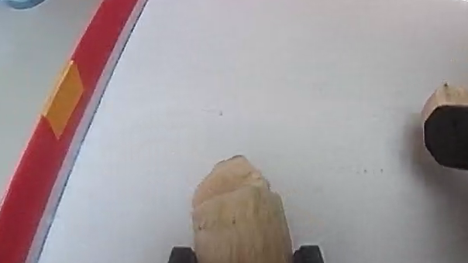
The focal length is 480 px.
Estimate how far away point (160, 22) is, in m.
0.205
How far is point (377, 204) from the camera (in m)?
0.159
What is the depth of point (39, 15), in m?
1.403
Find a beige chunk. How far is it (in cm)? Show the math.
Location: (242, 242)
Edge pixels: (192, 238), (287, 219)
Apparent size = sqrt((287 - 192)**2 + (238 - 219)**2) = 97 px
Actual size ~ 2.4 cm
Depth = focal length * actual size / apparent size = 480 * 2.4 / 97 = 11.9 cm
